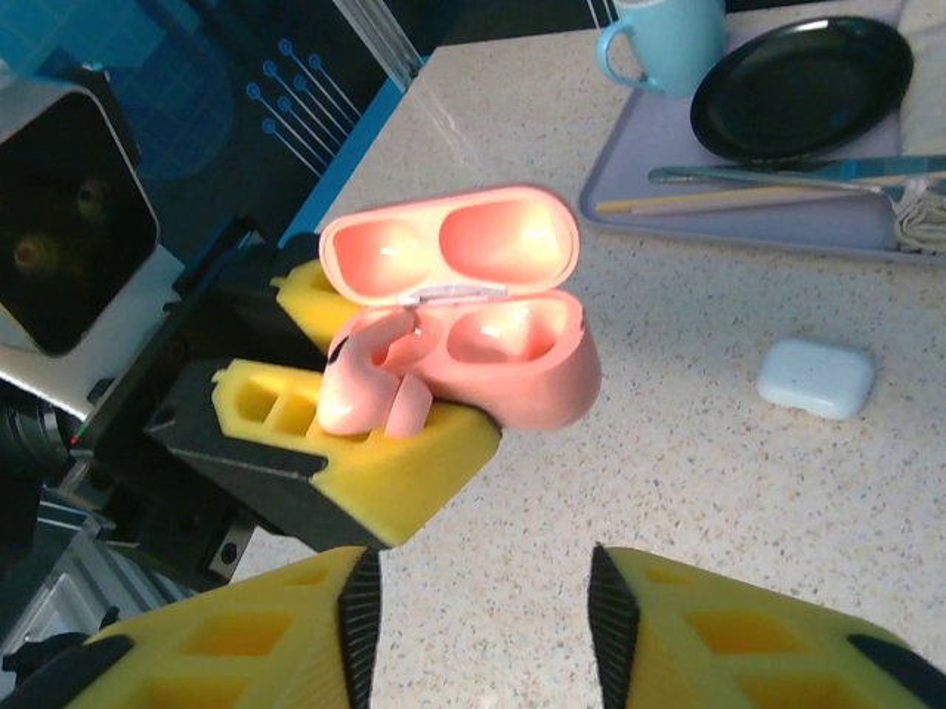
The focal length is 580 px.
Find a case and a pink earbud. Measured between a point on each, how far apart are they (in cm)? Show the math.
Case: at (500, 343), depth: about 12.4 cm
Pink earbud: at (362, 398), depth: about 11.3 cm
Difference in the image plane: about 2.9 cm
Depth difference = 12.4 - 11.3 = 1.1 cm
Straight-line distance = sqrt(difference in the image plane^2 + depth difference^2) = sqrt(2.9^2 + 1.1^2) = 3.1 cm
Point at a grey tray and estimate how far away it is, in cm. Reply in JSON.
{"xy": [652, 136], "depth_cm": 51.6}
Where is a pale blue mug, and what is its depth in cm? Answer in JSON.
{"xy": [674, 36], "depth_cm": 46.2}
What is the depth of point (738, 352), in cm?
39.1
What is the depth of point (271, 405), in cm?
13.2
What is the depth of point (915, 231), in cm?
33.3
